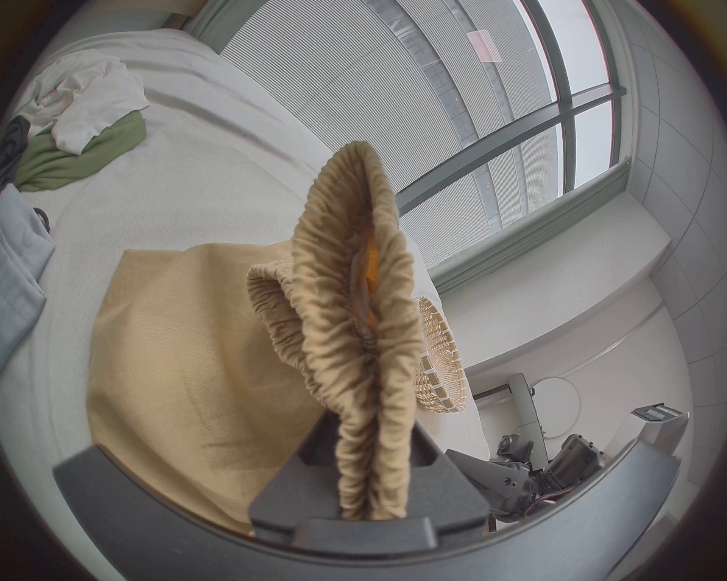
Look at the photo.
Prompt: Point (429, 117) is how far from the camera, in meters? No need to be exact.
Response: 0.85

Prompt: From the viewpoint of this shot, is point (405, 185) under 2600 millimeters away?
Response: yes

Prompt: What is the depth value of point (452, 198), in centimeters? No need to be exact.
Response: 119

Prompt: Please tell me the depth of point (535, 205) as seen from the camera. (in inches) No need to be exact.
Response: 50

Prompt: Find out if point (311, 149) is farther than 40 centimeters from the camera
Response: yes

